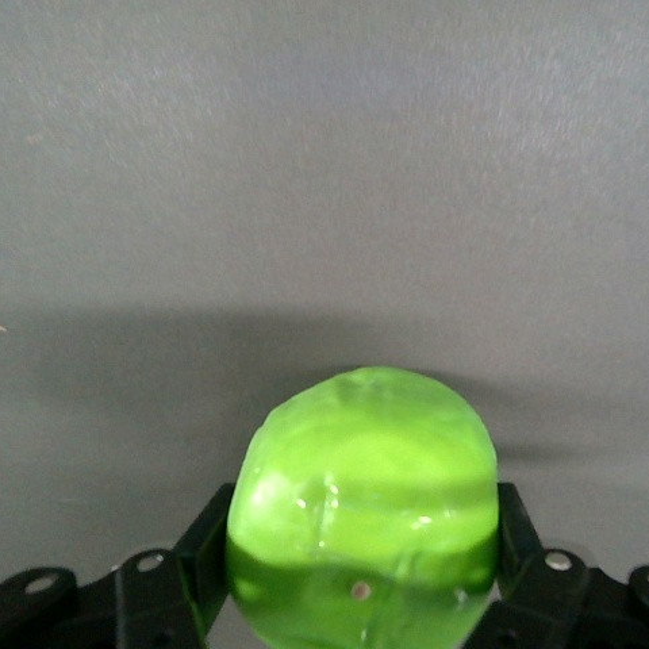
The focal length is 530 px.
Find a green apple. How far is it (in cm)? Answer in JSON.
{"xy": [365, 507], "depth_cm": 11.8}
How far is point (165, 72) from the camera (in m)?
0.159
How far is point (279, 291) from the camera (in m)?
0.171
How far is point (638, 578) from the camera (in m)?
0.105
